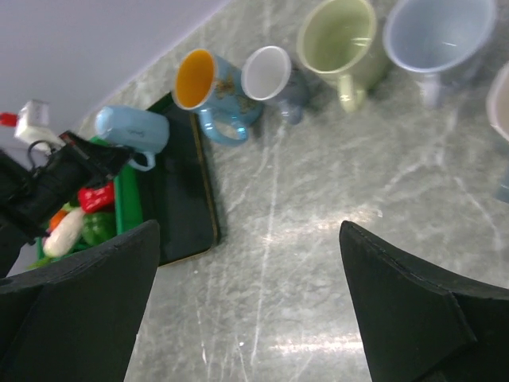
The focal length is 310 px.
Measured against the claw, the mug at 199,81 lies left.
Measured from the camera, the mug at 199,81 is 45.7 cm away.
